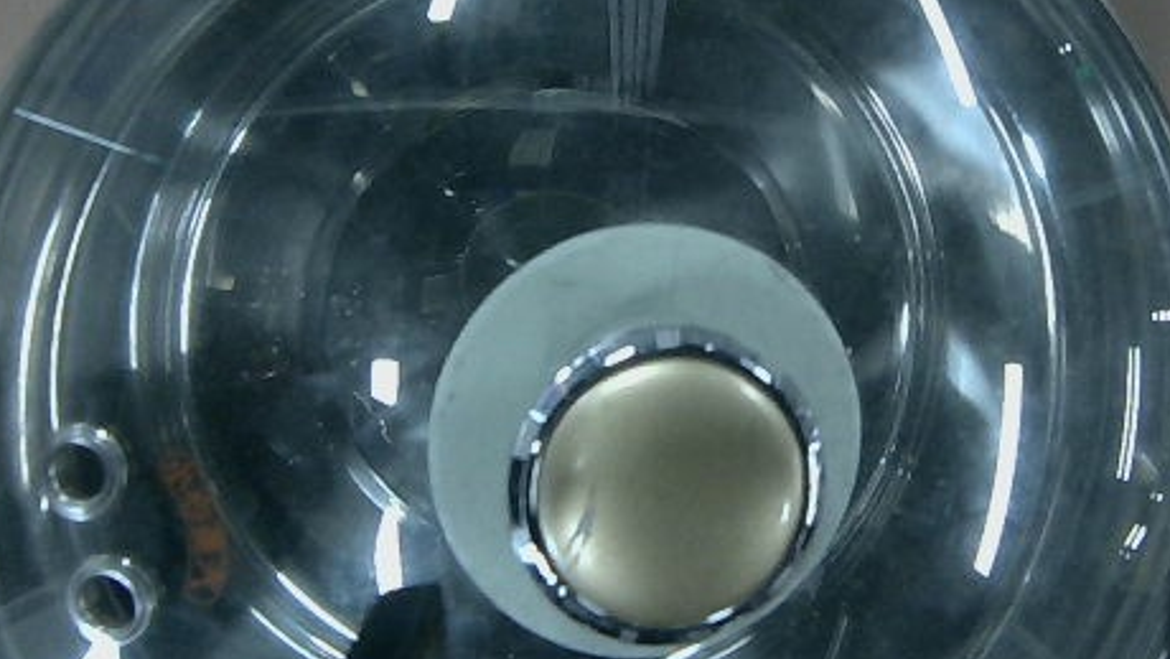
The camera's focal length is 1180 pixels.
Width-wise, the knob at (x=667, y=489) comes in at 0.04 meters.
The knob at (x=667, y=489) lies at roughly 0.16 meters from the camera.
